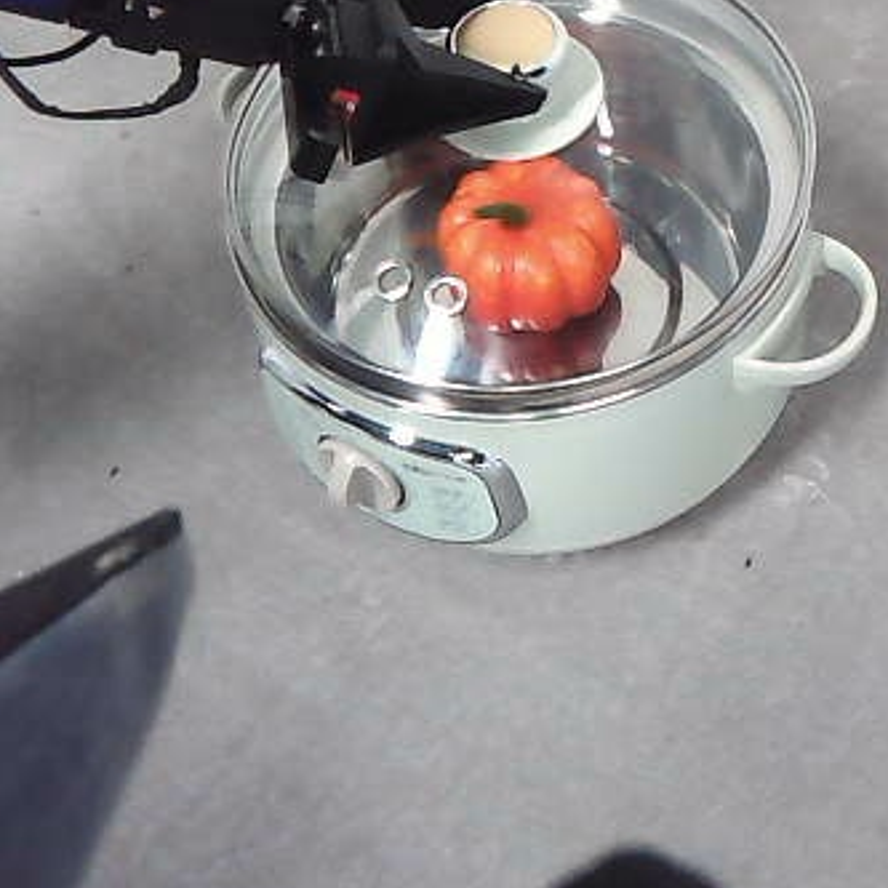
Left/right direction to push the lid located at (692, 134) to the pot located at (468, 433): left.
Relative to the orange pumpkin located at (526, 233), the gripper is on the right.
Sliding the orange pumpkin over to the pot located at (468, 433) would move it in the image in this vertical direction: down.
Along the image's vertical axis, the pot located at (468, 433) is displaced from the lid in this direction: down.
